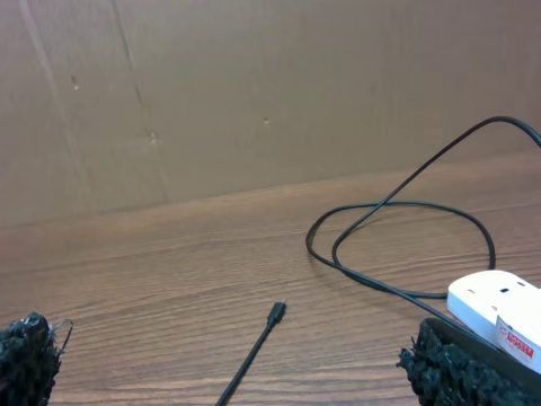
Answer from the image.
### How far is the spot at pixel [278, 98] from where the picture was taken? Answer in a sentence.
The camera is 58.2 centimetres from the spot at pixel [278, 98].

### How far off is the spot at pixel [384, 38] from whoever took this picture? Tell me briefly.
55.1 centimetres or so.

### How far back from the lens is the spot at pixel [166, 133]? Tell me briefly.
Looks like 59.8 centimetres.

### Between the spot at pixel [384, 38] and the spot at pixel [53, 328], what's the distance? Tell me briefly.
Approximately 58.2 centimetres.

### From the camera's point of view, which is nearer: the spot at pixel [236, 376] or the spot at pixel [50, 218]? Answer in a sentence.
Pretty sure it's the spot at pixel [236, 376].

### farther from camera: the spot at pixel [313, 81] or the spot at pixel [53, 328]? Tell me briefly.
Looks like the spot at pixel [313, 81].

